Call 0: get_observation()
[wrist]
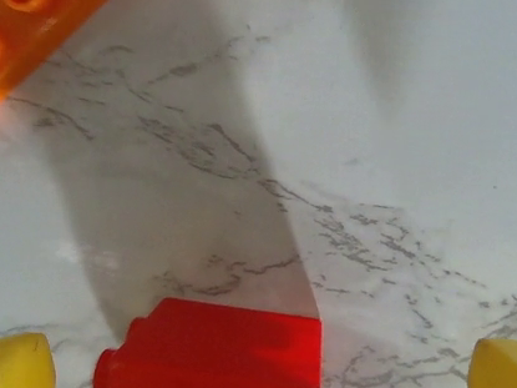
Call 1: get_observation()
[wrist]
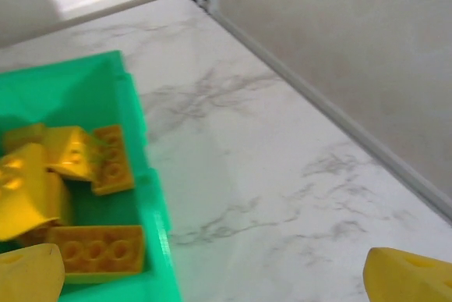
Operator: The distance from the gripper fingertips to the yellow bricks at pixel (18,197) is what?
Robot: approximately 149 millimeters
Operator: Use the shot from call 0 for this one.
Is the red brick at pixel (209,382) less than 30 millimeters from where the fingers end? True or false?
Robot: true
